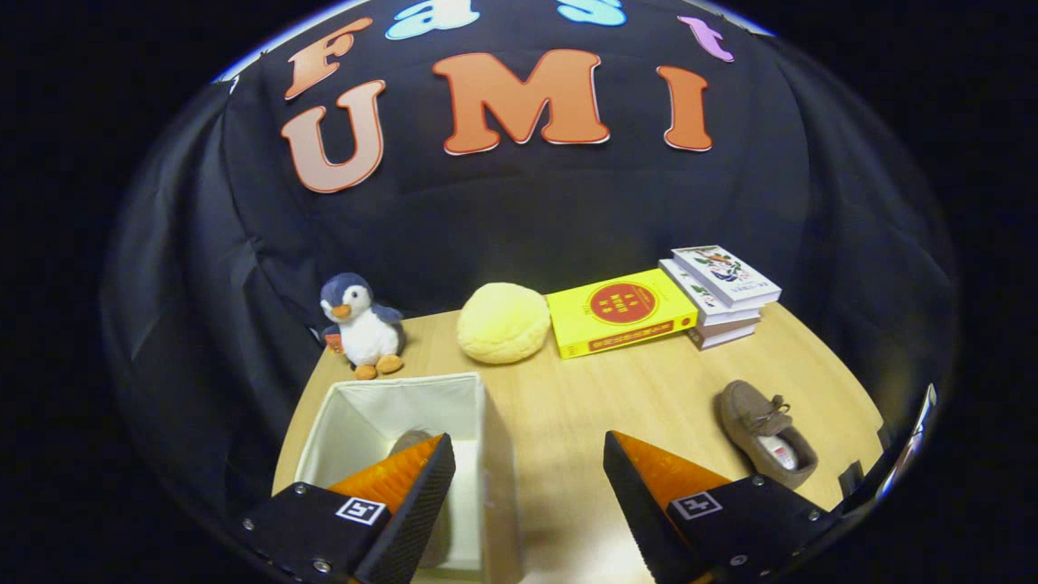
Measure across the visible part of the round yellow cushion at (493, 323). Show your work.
Physical size: about 16.1 cm
Edges: (456, 323), (551, 323)
Apparent size = 551 - 456 = 95 px
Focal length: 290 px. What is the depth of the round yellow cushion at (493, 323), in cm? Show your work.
Distance = focal length * physical size / apparent size = 290 * 16.1 / 95 = 49.1 cm
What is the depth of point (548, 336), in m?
0.567
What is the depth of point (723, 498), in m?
0.062
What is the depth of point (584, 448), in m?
0.362
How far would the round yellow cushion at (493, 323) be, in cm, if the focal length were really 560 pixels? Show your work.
Distance = focal length * physical size / apparent size = 560 * 16.1 / 95 = 94.9 cm
